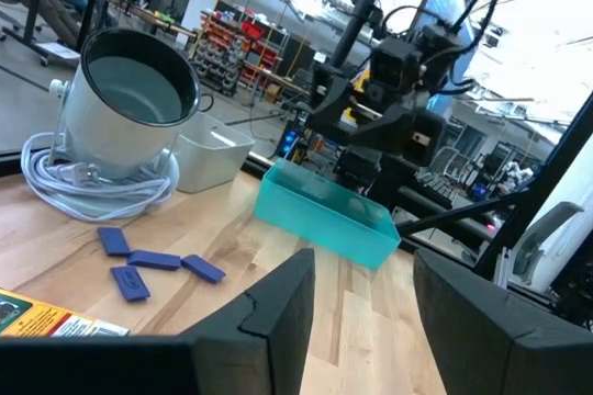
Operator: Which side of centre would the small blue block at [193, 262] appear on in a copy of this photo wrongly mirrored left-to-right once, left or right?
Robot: right
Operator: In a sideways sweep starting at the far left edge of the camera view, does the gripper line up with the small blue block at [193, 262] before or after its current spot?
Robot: before
